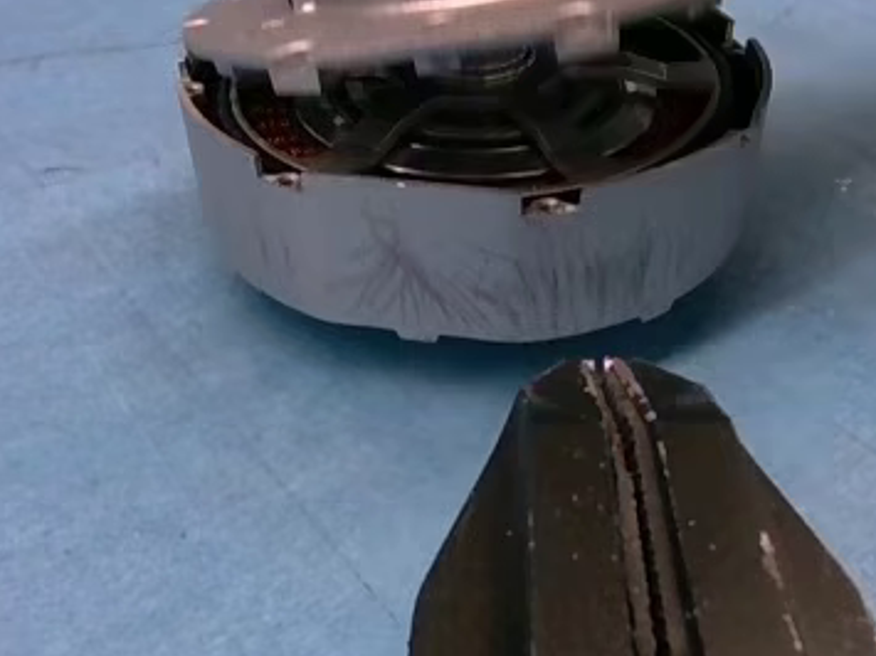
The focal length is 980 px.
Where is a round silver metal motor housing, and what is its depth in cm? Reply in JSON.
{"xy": [423, 245], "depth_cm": 13.0}
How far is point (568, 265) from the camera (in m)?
0.133
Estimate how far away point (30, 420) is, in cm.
13.4
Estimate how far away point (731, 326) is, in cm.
15.9
